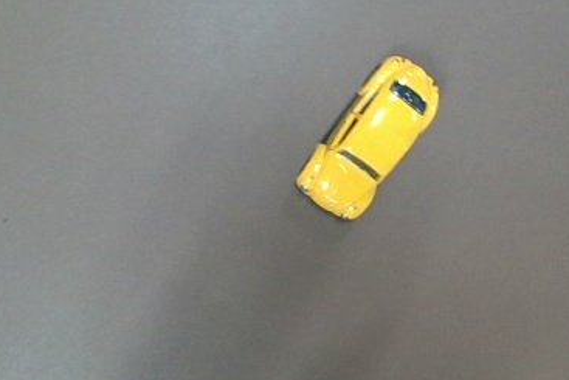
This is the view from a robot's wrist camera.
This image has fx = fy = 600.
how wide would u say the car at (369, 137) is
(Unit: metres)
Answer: 0.044 m
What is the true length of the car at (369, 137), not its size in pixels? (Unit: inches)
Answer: 4.2 in
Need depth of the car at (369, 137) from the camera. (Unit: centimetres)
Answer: 36.4 cm
